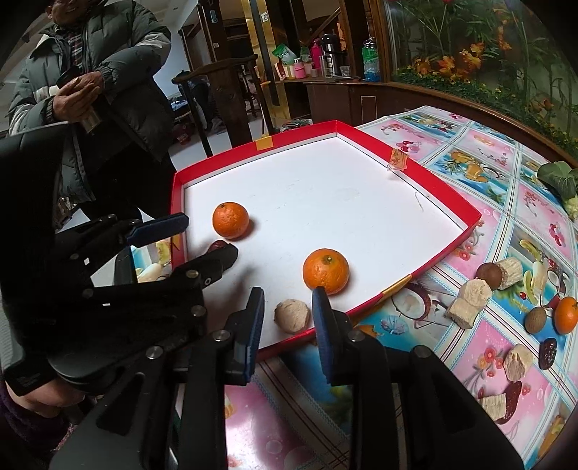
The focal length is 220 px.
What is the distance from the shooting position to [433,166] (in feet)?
0.830

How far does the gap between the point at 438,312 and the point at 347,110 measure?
1455mm

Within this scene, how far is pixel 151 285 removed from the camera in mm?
96

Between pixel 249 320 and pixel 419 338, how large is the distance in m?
0.113

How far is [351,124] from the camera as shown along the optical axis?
4.277 ft

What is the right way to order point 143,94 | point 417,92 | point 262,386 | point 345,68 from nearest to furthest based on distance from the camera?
point 262,386 < point 143,94 < point 417,92 < point 345,68

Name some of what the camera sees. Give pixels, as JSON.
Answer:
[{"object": "table", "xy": [481, 174]}, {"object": "grey puffer jacket", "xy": [108, 72]}]

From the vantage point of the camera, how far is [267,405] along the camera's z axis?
0.347 feet

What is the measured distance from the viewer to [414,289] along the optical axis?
14.4 centimetres

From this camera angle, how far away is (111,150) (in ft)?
1.415

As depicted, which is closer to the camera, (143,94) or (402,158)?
(402,158)

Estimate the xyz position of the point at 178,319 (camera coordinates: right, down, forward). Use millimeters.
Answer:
(-48, 36, 86)

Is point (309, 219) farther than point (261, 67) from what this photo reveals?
No

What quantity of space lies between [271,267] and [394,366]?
0.123 metres

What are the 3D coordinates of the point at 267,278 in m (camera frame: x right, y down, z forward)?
(-0.014, 0.030, 0.167)

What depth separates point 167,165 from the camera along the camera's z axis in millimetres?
618

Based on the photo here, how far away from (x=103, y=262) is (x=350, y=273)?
0.586 ft

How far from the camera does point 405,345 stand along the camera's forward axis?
117mm
